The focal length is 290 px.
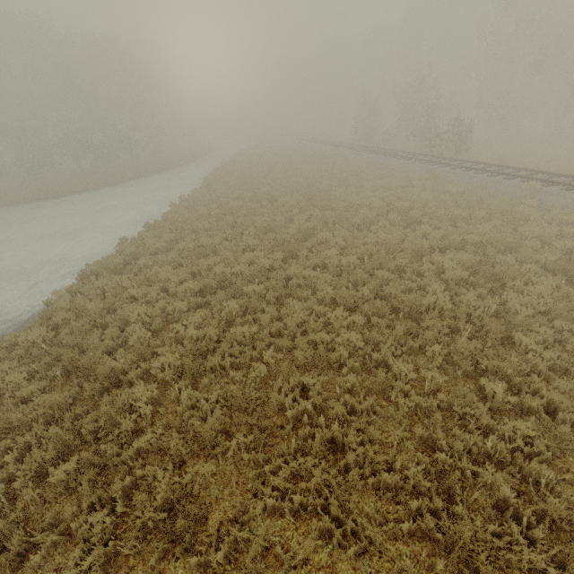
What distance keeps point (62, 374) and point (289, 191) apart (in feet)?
53.8

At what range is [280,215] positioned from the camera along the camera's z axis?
1544cm

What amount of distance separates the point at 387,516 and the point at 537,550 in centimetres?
166

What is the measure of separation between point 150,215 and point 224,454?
18374mm

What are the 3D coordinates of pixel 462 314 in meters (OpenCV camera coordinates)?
(4.19, 0.65, 6.86)

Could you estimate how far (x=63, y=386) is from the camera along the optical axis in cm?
683

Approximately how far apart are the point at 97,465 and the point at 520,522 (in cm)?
660

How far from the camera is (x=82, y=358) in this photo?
6562 mm

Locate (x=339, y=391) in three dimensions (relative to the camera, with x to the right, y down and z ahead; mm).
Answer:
(1050, 2091, 5742)

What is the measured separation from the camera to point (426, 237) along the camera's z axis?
1152 cm

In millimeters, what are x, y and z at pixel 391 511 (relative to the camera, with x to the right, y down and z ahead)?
(1516, 3260, 4164)

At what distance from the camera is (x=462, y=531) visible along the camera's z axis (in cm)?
370

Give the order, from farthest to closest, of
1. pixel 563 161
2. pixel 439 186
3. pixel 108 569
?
pixel 563 161
pixel 439 186
pixel 108 569

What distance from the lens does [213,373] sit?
21.3 feet

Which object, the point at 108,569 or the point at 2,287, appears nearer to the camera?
the point at 108,569

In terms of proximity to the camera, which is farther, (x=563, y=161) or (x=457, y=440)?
(x=563, y=161)

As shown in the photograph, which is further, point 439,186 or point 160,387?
point 439,186

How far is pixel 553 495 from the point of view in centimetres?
412

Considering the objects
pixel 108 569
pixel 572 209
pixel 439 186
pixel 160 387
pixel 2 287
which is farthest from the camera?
pixel 439 186

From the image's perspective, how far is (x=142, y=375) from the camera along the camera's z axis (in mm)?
6746
